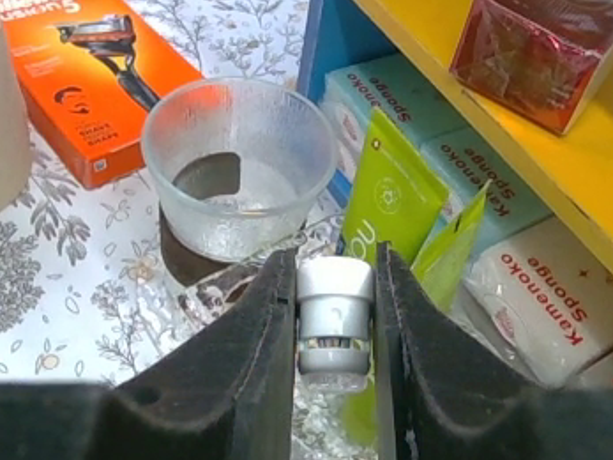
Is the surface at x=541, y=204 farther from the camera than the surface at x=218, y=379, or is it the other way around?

The surface at x=541, y=204

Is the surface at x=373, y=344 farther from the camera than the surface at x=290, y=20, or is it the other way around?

The surface at x=290, y=20

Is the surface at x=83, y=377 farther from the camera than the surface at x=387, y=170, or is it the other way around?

The surface at x=83, y=377

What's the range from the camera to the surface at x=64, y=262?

About 380 mm

